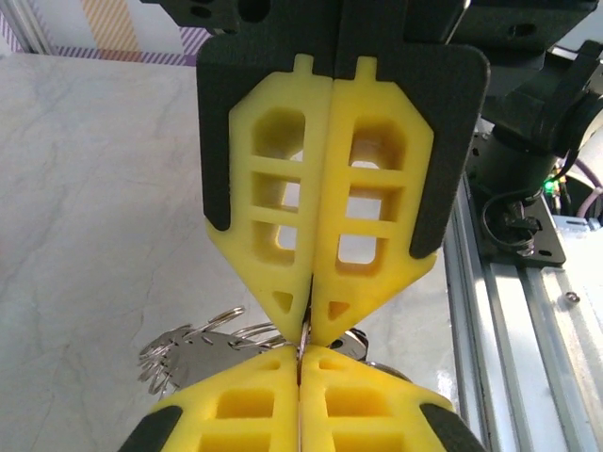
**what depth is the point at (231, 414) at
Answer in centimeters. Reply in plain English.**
The point at (231, 414) is at a depth of 7.3cm.

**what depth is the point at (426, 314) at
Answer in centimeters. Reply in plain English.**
The point at (426, 314) is at a depth of 28.8cm.

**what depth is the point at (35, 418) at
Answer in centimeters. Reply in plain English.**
The point at (35, 418) is at a depth of 23.6cm.

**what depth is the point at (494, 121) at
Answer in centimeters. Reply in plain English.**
The point at (494, 121) is at a depth of 31.6cm.

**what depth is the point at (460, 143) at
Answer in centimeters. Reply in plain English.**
The point at (460, 143) is at a depth of 6.6cm.

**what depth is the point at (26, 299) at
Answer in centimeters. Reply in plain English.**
The point at (26, 299) is at a depth of 29.8cm.

